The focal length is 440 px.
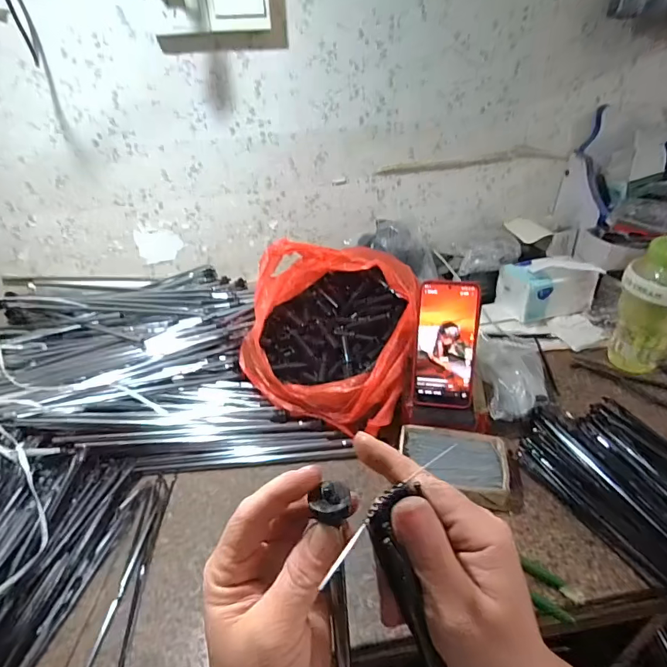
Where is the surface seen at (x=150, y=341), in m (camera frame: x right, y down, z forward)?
(-0.287, 0.013, 0.687)

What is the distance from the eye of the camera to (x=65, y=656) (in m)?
0.418

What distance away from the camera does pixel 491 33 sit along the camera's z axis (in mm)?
722

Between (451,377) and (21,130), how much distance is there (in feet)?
2.483

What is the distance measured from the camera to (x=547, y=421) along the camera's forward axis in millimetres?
606

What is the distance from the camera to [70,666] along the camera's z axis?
0.412m

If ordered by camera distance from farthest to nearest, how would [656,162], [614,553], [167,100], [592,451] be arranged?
[656,162]
[167,100]
[592,451]
[614,553]

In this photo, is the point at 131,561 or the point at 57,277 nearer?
the point at 131,561

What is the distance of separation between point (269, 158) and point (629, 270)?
0.607m

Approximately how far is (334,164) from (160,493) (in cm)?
61.5

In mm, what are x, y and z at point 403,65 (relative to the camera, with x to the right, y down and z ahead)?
(117, -448, 731)

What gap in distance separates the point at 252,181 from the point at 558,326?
60.9 cm

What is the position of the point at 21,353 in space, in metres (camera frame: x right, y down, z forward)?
(-0.502, 0.032, 0.703)

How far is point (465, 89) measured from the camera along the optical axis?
2.520ft

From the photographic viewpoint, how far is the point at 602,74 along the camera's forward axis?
0.810 m

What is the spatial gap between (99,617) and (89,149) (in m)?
0.672

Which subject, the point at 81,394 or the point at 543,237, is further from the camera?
the point at 543,237

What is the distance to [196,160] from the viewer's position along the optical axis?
2.488 ft

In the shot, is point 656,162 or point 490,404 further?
point 656,162

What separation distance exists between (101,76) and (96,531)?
2.117 feet

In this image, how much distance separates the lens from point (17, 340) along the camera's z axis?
2.386 ft

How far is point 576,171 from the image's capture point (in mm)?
862

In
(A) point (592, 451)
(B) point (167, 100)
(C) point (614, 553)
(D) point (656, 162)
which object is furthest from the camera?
(D) point (656, 162)
